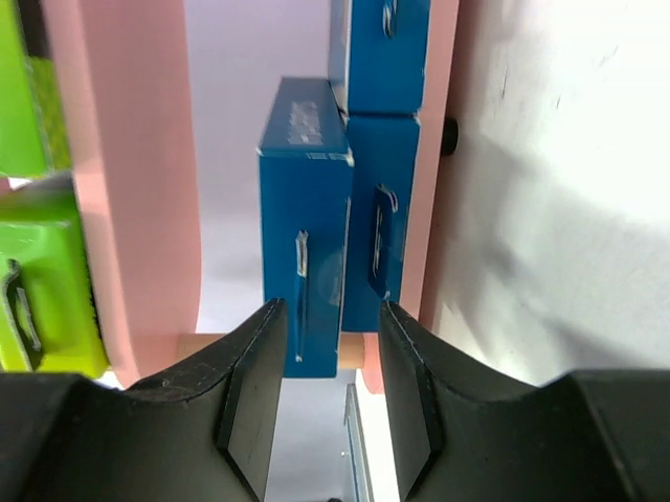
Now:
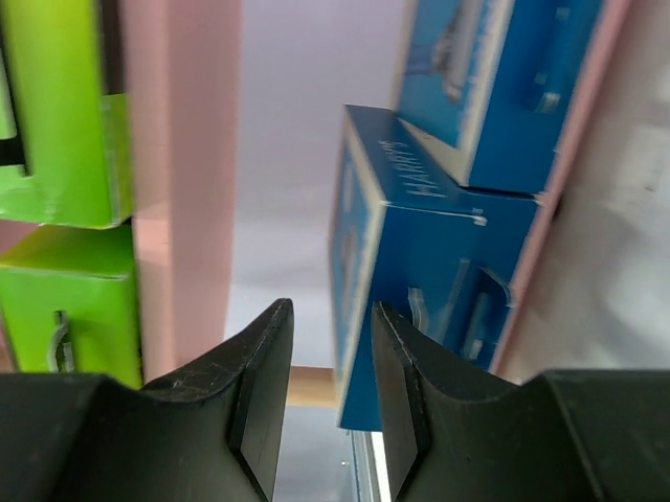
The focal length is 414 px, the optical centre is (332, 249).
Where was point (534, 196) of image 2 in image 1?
[413, 115]
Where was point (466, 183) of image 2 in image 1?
[347, 108]
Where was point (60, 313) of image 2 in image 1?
[12, 261]
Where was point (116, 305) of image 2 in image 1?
[62, 251]
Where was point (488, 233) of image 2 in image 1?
[377, 154]
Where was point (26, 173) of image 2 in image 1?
out of view
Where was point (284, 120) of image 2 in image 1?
[245, 115]
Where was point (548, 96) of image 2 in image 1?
[384, 10]
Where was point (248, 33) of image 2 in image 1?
[203, 37]
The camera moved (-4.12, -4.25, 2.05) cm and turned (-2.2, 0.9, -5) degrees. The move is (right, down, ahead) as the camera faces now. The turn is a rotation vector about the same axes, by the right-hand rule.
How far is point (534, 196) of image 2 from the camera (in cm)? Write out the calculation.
Same point in image 1: (413, 115)
Lens distortion: small
Corrected for the turn = (413, 115) rotated by (2.2, -0.9, 5) degrees = (419, 105)
Parallax in x = 419 - 534 = -115 px
Pixels from centre = 419 - 332 = 87 px
Depth = (focal length * move right - pixels from centre * move ahead) / parallax = (414 * (-4.12) - 87 * 2.05) / (-115) = (-1705.68 - 178.35) / (-115) = -1884.03 / (-115) = 16.4 cm
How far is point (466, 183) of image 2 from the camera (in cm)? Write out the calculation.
Same point in image 1: (347, 108)
Lens distortion: small
Corrected for the turn = (347, 108) rotated by (2.2, -0.9, 5) degrees = (354, 92)
Parallax in x = 354 - 466 = -112 px
Pixels from centre = 354 - 332 = 22 px
Depth = (focal length * move right - pixels from centre * move ahead) / parallax = (414 * (-4.12) - 22 * 2.05) / (-112) = (-1705.68 - 45.1) / (-112) = -1750.78 / (-112) = 15.6 cm
